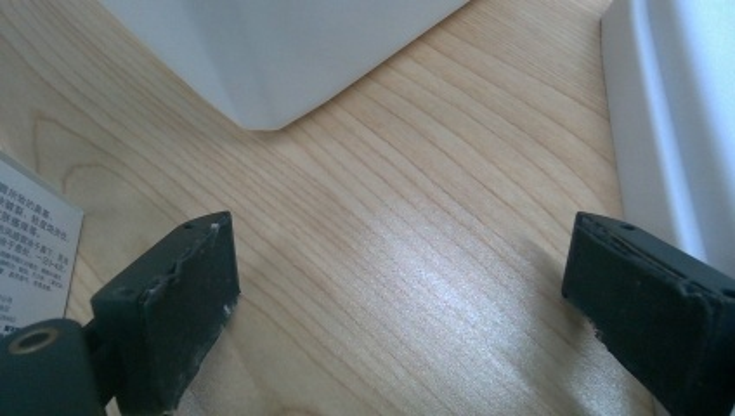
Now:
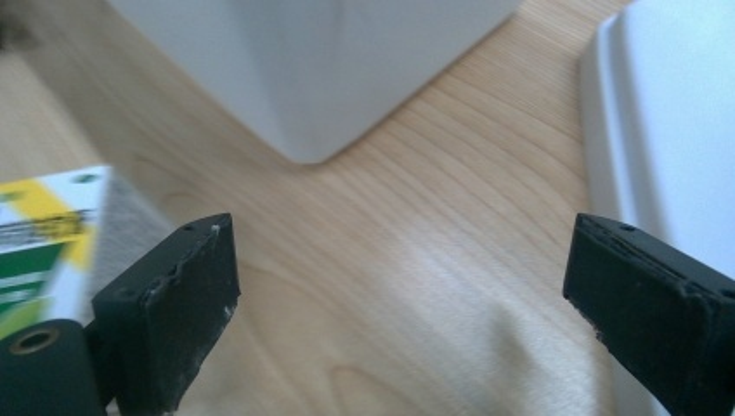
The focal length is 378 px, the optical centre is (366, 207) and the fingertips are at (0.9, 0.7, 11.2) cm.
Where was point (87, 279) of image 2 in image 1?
out of view
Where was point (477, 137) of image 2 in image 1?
[478, 107]
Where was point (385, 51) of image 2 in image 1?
out of view
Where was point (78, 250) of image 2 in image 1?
out of view
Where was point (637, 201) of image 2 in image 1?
[692, 193]
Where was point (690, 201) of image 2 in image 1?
out of view
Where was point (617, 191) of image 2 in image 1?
[666, 180]
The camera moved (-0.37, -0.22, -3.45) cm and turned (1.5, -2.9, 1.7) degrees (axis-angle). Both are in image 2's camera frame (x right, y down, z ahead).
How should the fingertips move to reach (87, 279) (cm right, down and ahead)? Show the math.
Same point in image 1: out of view, so can't triangulate
Estimated depth ≈ 9.3 cm
Right of the camera = (x - centre x) * depth / focal length = (87 - 366) * 9.3 / 378 = -6.9 cm
Down from the camera = (y - centre y) * depth / focal length = (279 - 207) * 9.3 / 378 = 1.8 cm
From the fingertips = (right, down, depth) - fingertips = (-6.9, 1.8, 9.3) - (0.9, 0.7, 11.2) = (-7.8, 1.1, -1.9) cm
Would the fingertips close on that exact spot? no
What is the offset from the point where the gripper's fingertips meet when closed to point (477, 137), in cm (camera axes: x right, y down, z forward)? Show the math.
Same point in image 1: (478, 107)
Lens distortion: small
Without the rotation = (478, 107) rotated by (-1.5, 2.9, -1.7) degrees = (495, 112)
Parallax in y = 112 - 137 = -25 px
Pixels from centre = 112 - 207 = -95 px
Depth = (focal length * move down - pixels from centre * move ahead) / parallax = (378 * (-0.22) - (-95) * (-3.45)) / (-25) = (-83.16 - 327.75) / (-25) = -410.91 / (-25) = 16.4 cm
Right of the camera = (x - centre x) * depth / focal length = (477 - 366) * 16.4 / 378 = 4.8 cm
Down from the camera = (y - centre y) * depth / focal length = (137 - 207) * 16.4 / 378 = -3.0 cm
From the fingertips = (right, down, depth) - fingertips = (4.8, -3.0, 16.4) - (0.9, 0.7, 11.2) = (3.9, -3.7, 5.2) cm
Would the fingertips close on that exact spot? no
